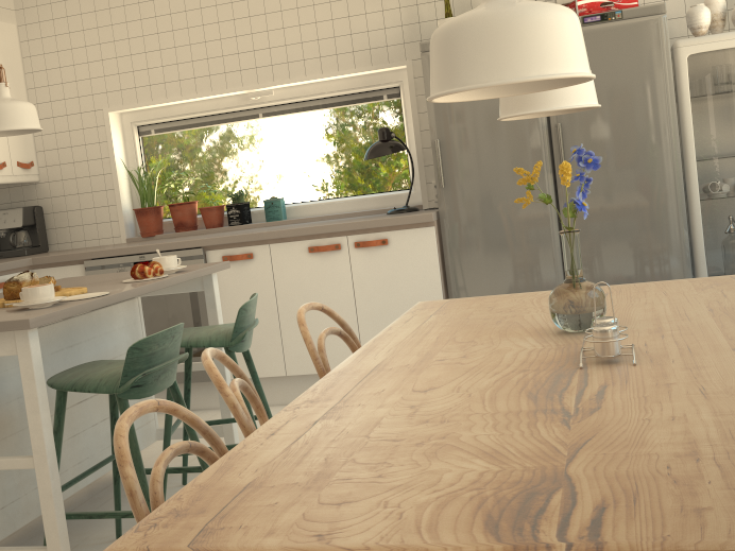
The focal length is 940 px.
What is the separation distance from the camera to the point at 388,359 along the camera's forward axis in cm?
193

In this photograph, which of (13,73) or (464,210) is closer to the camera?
(464,210)

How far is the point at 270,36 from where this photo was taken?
5.28 metres

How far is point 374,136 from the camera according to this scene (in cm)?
539

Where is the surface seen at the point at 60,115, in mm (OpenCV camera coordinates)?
(-1871, -976, 5667)

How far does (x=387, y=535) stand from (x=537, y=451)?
0.30 metres

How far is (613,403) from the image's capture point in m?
1.38

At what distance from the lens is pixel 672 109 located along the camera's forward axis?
4.32 metres

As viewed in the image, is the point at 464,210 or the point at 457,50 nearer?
the point at 457,50

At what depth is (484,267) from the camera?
15.2 feet

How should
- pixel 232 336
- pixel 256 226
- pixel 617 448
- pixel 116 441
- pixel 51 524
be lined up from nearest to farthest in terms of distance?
pixel 617 448 < pixel 116 441 < pixel 51 524 < pixel 232 336 < pixel 256 226

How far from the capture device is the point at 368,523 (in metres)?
1.02

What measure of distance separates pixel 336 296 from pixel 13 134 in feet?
6.31

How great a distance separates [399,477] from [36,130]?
102 inches

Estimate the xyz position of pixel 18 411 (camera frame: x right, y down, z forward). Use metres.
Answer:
(-1.15, 0.45, 3.10)

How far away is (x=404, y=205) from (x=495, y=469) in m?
4.25

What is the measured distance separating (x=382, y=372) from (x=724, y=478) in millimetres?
853

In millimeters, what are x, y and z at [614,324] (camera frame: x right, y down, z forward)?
(430, 85, 1654)

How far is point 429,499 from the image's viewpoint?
1073 millimetres

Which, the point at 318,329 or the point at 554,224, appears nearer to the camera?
the point at 554,224

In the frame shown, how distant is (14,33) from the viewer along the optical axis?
18.4 ft

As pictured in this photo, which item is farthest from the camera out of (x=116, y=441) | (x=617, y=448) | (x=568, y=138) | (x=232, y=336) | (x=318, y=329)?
(x=318, y=329)

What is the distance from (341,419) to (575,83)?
24.3 inches
